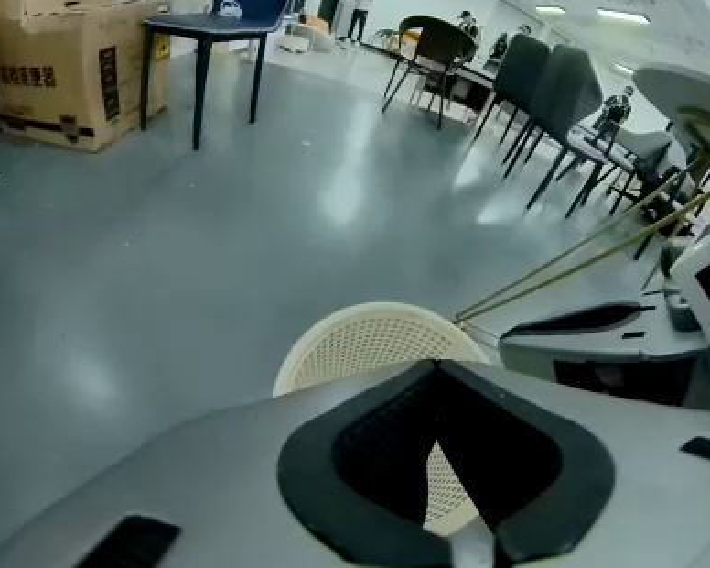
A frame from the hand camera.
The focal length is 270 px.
How far is pixel (293, 312) from where the picture was taken?
That's 65.9 centimeters.
How much distance lies between pixel (220, 297) and pixel (183, 158), point to point?
It comes to 61.2 centimeters.
Roughly how much farther back than pixel (326, 173) is pixel (478, 98)?
96.2 centimeters farther.
Distance, pixel (478, 98) to pixel (436, 277)?
Estimated: 222.8 centimeters.
Give me the range from the camera to pixel (183, 158).
It's 90.3 centimeters away.
How far is pixel (293, 312) from pixel (326, 173)?
It comes to 61.4 centimeters.
